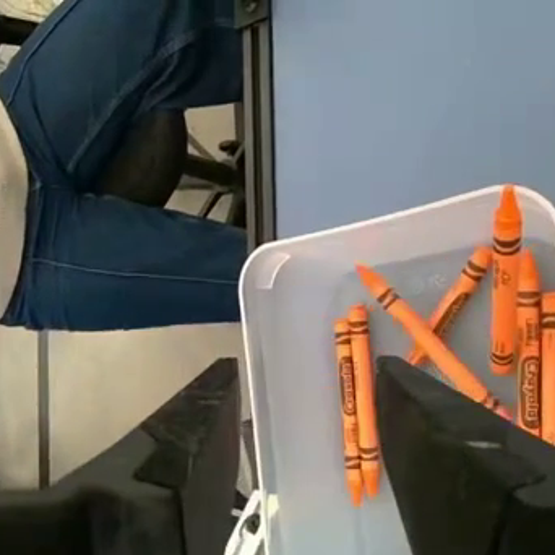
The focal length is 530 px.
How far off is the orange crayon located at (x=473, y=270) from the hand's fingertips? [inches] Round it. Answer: 6 in
